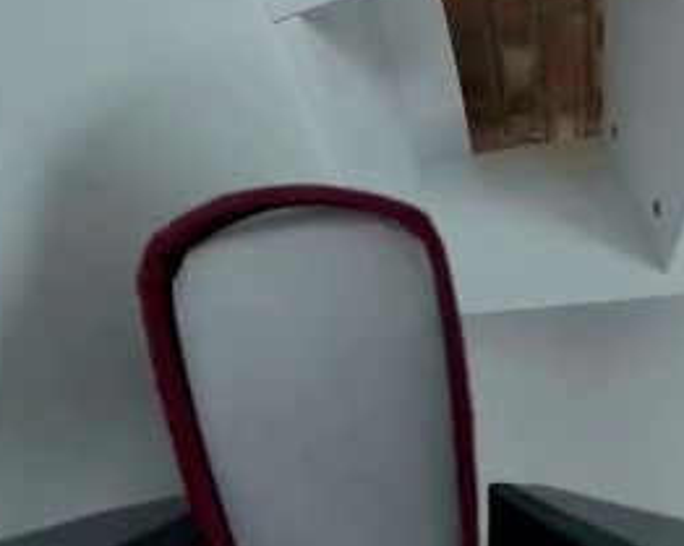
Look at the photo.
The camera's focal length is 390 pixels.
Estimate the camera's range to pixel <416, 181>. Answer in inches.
about 18.0 in

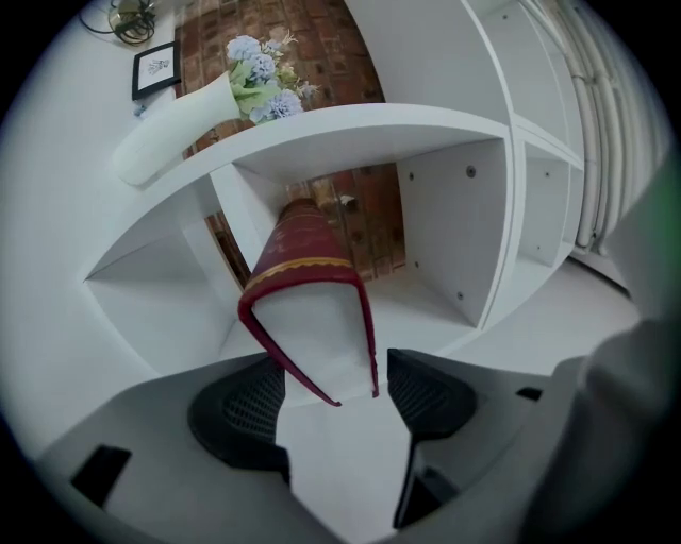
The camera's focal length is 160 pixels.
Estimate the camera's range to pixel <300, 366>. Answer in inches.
about 3.0 in

